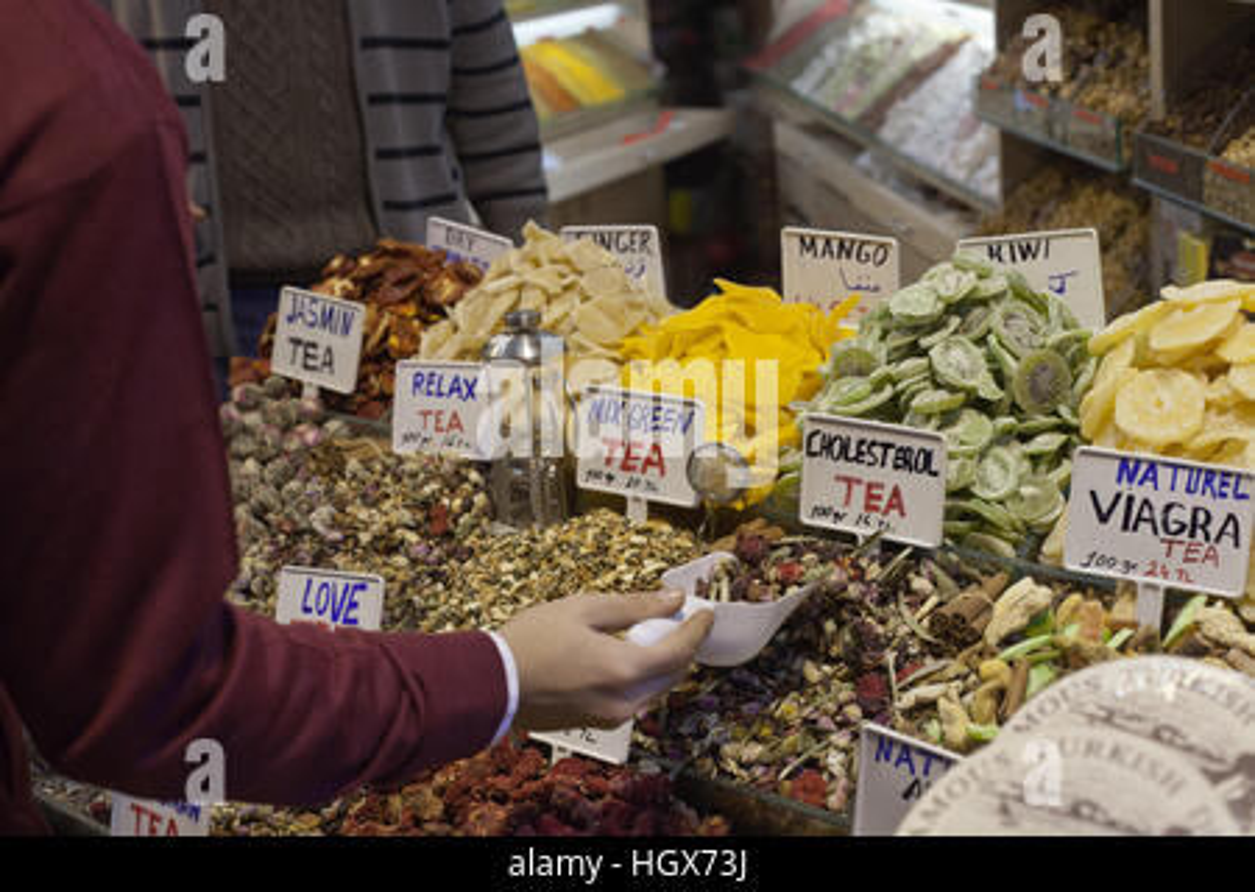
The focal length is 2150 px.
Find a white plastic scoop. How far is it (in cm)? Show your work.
Location: (729, 617)
Opposite edges: (634, 625), (785, 620)
Size in pixels = sqrt((785 - 634)^2 + (625 - 620)^2) = 151 px
Actual size ≈ 11.8 cm
Distance from the camera = focal length * actual size / size in pixels = 2150 * 11.8 / 151 = 168.0 cm
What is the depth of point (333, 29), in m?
2.635
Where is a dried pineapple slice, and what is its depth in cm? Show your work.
Location: (1192, 327)
Opposite edges: (1150, 347), (1239, 308)
Size in pixels = sqrt((1239 - 1150)^2 + (347 - 308)^2) = 97 px
Actual size ≈ 8.1 cm
Distance from the camera = focal length * actual size / size in pixels = 2150 * 8.1 / 97 = 179.5 cm
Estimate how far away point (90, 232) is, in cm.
123.9
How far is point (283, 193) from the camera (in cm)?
273.5
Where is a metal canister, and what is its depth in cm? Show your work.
Location: (528, 422)
Opposite edges: (525, 310), (531, 525)
Size in pixels = sqrt((531 - 525)^2 + (525 - 310)^2) = 215 px
Actual size ≈ 20.3 cm
Distance from the camera = focal length * actual size / size in pixels = 2150 * 20.3 / 215 = 203.0 cm
